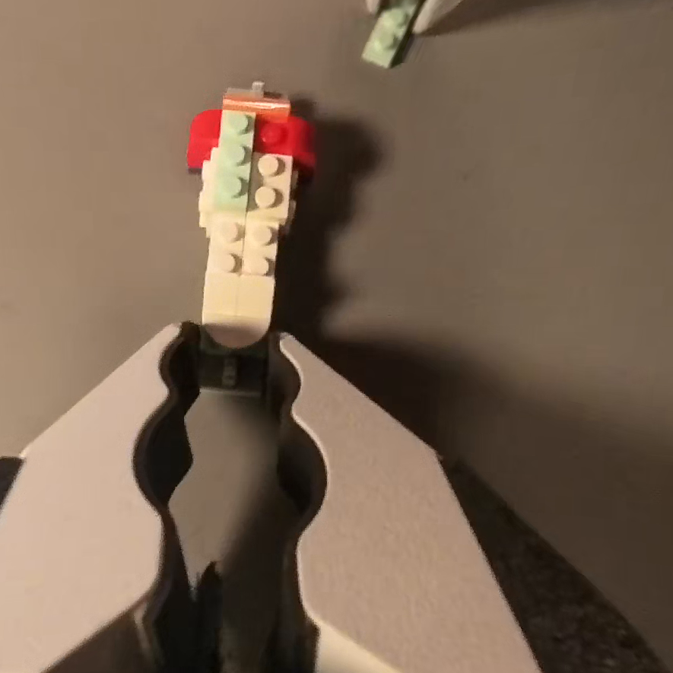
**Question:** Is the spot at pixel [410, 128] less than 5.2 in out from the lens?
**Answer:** nope

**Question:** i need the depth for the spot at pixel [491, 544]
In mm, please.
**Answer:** That's 83 mm.

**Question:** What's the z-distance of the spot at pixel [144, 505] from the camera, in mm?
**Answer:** Roughly 80 mm from the viewpoint.

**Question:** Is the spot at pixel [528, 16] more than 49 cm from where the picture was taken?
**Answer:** nope

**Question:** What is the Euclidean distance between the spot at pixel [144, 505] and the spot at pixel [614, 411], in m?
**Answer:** It's about 0.129 m.

